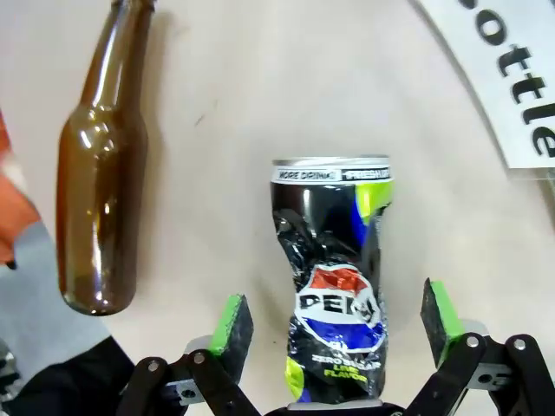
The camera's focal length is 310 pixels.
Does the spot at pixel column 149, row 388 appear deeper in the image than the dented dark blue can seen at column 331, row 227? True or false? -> False.
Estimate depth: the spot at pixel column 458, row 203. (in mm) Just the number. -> 153
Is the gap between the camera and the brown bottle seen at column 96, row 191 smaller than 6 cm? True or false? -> False.
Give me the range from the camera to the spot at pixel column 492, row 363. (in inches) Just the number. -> 3.1
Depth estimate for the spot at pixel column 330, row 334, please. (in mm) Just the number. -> 129
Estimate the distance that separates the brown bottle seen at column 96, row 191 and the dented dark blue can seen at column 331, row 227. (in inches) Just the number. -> 4.7
